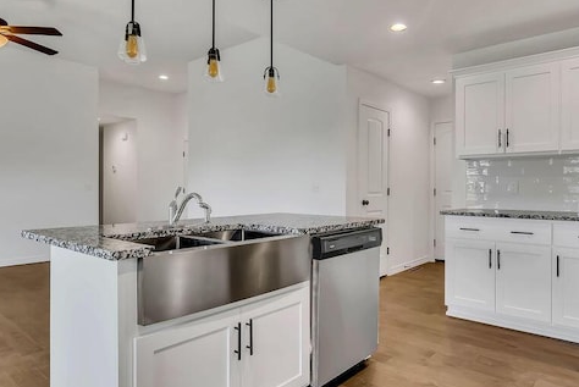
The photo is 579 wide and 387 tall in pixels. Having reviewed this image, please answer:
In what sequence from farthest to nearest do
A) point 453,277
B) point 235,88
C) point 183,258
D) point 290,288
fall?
point 235,88 → point 453,277 → point 290,288 → point 183,258

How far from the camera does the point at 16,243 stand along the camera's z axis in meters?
5.89

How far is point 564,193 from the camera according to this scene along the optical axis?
341 centimetres

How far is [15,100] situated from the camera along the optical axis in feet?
19.2

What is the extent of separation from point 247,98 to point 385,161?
197 cm

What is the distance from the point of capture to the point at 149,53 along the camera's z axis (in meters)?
5.36

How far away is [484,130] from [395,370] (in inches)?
93.0

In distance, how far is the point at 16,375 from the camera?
259cm

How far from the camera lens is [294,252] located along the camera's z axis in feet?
6.78

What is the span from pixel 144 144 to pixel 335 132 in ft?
15.2

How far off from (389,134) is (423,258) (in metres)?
2.02

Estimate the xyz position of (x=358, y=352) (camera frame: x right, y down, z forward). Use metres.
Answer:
(0.44, 0.99, 2.45)

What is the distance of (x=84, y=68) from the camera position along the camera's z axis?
641 centimetres

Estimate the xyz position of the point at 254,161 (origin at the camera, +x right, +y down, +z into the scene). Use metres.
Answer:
(-0.43, -0.41, 5.24)

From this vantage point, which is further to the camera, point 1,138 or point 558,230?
point 1,138

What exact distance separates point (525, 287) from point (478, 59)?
2.34 metres

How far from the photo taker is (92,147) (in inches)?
259

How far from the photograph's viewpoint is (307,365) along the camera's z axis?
84.7 inches

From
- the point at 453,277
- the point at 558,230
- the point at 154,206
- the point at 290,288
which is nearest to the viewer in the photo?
the point at 290,288

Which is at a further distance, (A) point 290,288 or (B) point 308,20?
(B) point 308,20

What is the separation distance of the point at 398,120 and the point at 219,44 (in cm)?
253

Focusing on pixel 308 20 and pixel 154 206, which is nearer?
pixel 308 20

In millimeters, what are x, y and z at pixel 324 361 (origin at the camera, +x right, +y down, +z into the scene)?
(200, 940, 2207)
